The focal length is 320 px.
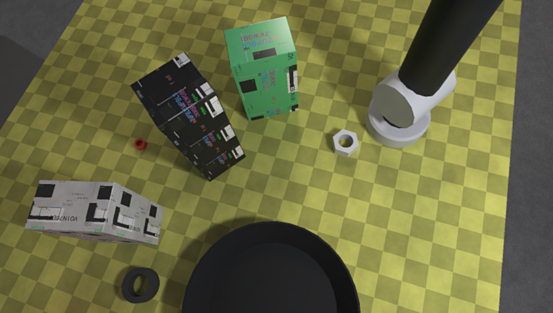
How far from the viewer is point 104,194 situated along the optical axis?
39.2cm

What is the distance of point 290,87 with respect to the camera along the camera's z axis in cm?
51.0

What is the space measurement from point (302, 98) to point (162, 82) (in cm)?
28.4

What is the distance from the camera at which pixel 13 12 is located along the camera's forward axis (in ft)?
6.701

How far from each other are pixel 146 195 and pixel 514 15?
2.491 ft

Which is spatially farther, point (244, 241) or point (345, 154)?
point (345, 154)

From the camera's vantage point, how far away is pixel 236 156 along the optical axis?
532 millimetres

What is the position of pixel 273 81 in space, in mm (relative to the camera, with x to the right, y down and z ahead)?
(-4, -112, 486)

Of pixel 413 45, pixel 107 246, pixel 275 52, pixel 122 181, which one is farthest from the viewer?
pixel 122 181

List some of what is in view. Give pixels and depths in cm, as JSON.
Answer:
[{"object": "nut", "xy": [138, 142], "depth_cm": 58.1}, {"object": "box", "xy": [94, 212], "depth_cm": 38.4}]

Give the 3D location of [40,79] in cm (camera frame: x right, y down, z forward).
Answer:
(-47.8, -15.7, 65.5)

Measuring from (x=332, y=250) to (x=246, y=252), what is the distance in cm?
13.4

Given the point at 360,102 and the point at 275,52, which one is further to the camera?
the point at 360,102

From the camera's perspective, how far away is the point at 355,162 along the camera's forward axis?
1.774 ft

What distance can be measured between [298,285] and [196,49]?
48.3cm

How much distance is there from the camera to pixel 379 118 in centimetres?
52.8

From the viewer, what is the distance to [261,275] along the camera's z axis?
1.593ft

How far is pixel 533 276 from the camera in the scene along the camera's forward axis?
1.290 meters
